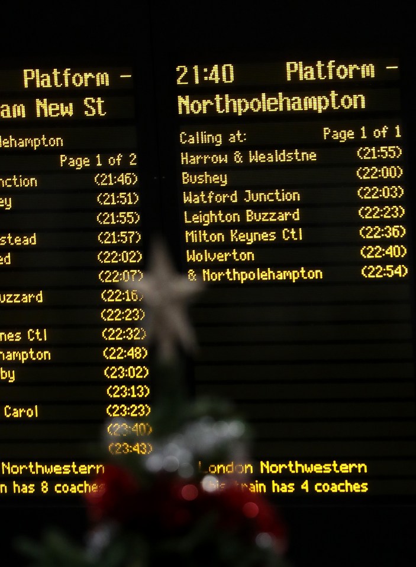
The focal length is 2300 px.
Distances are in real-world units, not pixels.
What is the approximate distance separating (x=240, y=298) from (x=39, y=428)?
3.59 ft

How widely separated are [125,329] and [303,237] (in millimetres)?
899

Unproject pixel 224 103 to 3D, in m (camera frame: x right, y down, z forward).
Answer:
(0.07, -0.76, 9.67)

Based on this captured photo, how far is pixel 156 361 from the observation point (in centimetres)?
991

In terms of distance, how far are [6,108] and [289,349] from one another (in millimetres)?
1606

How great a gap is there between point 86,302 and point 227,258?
661 mm

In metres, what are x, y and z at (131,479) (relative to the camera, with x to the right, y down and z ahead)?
(-0.17, 0.44, 5.18)

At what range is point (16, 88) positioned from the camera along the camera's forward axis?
9.90m

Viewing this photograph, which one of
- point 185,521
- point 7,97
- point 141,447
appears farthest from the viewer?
point 7,97

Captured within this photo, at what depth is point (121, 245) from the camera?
9906 millimetres

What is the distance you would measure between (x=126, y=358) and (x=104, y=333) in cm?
15

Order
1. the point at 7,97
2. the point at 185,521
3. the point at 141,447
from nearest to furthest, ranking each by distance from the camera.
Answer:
1. the point at 185,521
2. the point at 141,447
3. the point at 7,97

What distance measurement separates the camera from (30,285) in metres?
9.96

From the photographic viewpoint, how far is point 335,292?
9.66 m

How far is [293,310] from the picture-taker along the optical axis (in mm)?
9703

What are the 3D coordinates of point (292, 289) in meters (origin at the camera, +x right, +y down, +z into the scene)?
(0.36, 0.02, 9.69)

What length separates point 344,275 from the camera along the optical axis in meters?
9.66

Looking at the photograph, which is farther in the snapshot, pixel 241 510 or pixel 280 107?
pixel 280 107

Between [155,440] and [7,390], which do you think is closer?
[155,440]

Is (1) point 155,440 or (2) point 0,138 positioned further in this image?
(2) point 0,138

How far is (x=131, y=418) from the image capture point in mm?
9992

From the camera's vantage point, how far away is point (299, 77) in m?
9.59

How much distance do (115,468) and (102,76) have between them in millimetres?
4752
